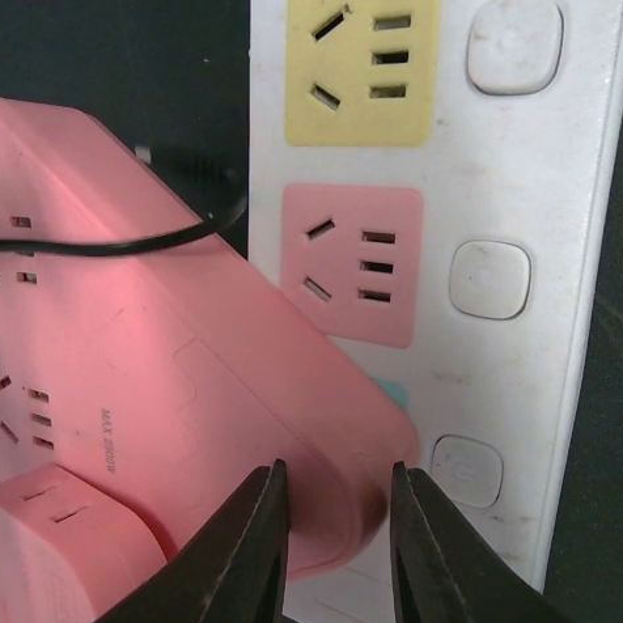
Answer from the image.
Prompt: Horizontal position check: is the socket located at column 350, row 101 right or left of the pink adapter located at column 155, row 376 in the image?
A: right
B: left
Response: A

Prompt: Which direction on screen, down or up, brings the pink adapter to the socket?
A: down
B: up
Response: B

